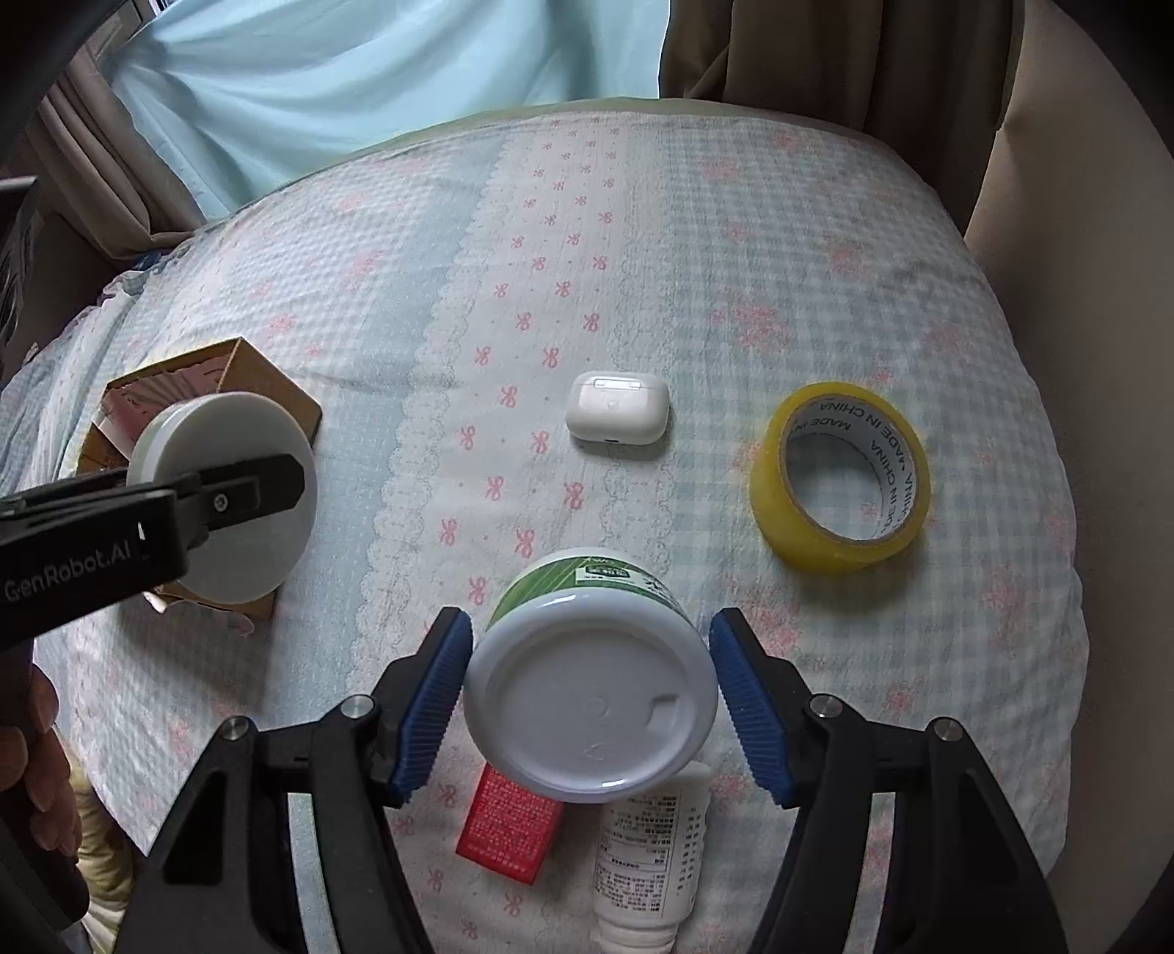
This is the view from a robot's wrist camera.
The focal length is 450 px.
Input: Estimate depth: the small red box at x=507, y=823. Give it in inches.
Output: 6.3 inches.
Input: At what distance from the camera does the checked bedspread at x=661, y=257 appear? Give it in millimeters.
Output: 294 millimeters.
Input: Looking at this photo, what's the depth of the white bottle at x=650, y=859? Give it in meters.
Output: 0.141 meters.
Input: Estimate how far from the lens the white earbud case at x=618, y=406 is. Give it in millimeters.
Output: 242 millimeters.
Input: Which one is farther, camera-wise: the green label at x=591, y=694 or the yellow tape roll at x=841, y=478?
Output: The yellow tape roll.
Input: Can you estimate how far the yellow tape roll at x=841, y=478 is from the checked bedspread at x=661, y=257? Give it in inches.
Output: 7.9 inches.
